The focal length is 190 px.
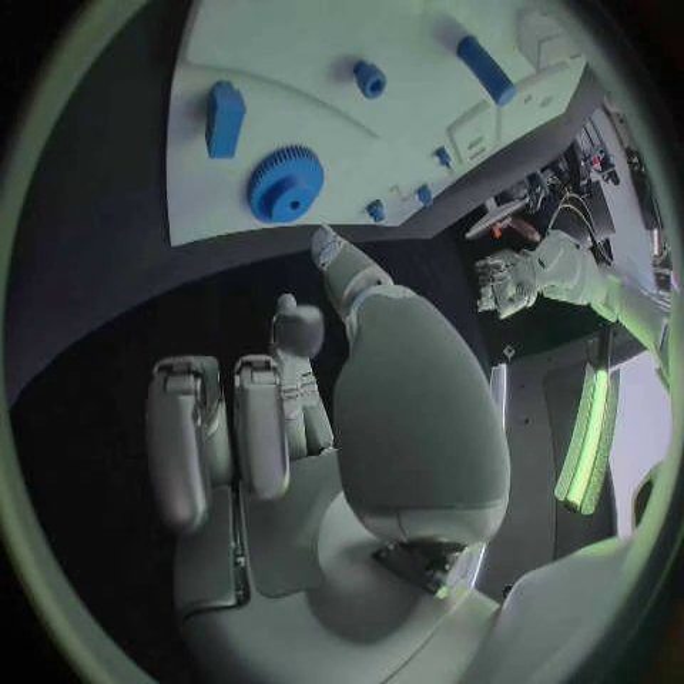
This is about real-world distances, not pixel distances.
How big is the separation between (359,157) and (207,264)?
173 millimetres

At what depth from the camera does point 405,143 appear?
14.0 centimetres

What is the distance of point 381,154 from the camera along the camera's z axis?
148mm

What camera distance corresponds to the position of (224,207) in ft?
0.38

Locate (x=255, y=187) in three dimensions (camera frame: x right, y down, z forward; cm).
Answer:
(-5.4, -8.2, 10.6)

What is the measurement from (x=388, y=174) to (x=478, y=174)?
0.26 m

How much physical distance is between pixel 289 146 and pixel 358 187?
0.347 feet

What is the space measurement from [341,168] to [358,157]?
1.8 cm

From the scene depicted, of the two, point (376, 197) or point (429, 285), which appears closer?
point (376, 197)

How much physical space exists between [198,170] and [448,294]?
2.00 meters

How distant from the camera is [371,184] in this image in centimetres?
18.9

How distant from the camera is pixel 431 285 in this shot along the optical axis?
1414mm

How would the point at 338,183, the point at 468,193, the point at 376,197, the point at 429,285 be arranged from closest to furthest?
the point at 338,183
the point at 376,197
the point at 468,193
the point at 429,285

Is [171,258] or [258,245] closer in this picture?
[171,258]

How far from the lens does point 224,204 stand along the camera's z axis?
115 mm

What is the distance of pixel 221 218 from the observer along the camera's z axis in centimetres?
12.5

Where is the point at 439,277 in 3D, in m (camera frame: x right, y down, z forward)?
(0.956, -0.482, 1.608)

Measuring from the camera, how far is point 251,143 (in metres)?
0.08

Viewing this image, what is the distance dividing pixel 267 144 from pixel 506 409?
111.55 inches

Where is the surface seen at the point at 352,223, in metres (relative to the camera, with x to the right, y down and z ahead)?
(0.023, -0.138, 0.258)

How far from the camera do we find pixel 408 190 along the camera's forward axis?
234 millimetres

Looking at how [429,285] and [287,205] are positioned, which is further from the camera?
[429,285]

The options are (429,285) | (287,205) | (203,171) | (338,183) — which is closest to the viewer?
(203,171)
